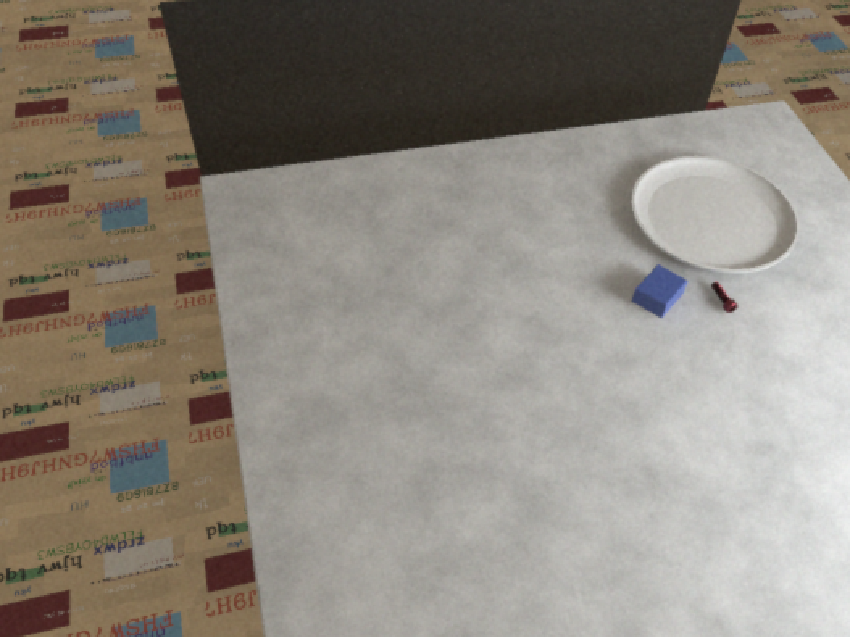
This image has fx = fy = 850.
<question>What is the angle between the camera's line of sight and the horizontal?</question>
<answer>50 deg</answer>
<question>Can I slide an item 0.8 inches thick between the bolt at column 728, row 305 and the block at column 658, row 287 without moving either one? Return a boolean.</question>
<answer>true</answer>
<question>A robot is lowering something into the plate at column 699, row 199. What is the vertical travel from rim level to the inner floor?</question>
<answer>0.5 inches</answer>
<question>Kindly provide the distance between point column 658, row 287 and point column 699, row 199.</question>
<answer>7.7 inches</answer>
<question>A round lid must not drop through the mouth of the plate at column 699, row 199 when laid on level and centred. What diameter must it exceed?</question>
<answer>8.0 inches</answer>
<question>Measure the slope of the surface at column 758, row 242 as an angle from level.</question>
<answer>0 deg</answer>
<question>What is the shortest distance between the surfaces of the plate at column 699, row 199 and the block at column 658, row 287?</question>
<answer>1.2 inches</answer>
